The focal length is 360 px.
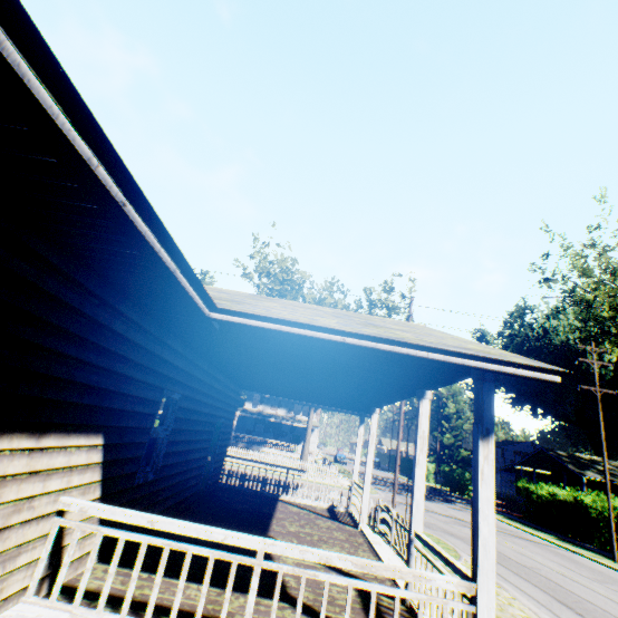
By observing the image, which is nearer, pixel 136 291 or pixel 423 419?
pixel 136 291

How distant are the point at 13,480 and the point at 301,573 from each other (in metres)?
3.08

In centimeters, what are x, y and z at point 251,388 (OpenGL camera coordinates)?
(-217, -301, -1365)

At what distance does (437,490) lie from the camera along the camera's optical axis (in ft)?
142

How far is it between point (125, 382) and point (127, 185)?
3.84 m

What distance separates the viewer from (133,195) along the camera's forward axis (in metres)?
2.26

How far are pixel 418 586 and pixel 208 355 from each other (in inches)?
227

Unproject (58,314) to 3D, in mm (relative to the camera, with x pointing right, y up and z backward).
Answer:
(-2518, -48, -3611)

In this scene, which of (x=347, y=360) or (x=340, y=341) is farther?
(x=347, y=360)

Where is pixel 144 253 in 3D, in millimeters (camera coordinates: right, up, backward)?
(-1342, 452, -2904)

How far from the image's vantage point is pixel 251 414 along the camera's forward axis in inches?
1727

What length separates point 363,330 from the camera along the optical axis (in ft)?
15.5

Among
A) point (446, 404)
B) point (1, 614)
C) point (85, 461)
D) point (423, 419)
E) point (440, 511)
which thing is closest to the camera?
point (1, 614)

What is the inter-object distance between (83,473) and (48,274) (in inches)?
107

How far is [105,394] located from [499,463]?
8067 cm

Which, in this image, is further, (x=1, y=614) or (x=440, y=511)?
(x=440, y=511)

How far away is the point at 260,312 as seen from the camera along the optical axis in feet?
15.2

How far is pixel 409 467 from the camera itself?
6251 cm

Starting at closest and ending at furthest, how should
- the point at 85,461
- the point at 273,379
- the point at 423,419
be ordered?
the point at 85,461 → the point at 423,419 → the point at 273,379

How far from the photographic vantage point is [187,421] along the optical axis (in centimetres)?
840

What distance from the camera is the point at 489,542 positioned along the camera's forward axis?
416 cm

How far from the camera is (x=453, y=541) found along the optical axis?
16723mm

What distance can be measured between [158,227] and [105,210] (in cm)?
37
